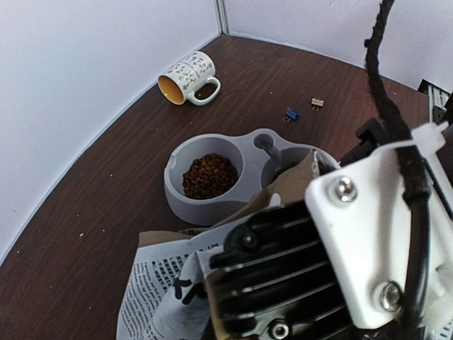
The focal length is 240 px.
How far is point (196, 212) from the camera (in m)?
0.354
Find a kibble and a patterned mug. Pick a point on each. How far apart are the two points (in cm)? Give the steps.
Kibble: at (211, 176), depth ≈ 39.7 cm
Patterned mug: at (191, 74), depth ≈ 49.2 cm
Difference in the image plane ≈ 23.6 cm
Depth difference = 49.2 − 39.7 = 9.5 cm
Total distance = √(difference in the image plane² + depth difference²) = √(23.6² + 9.5²) = 25.4 cm
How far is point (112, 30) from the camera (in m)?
0.457
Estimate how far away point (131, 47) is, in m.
0.523
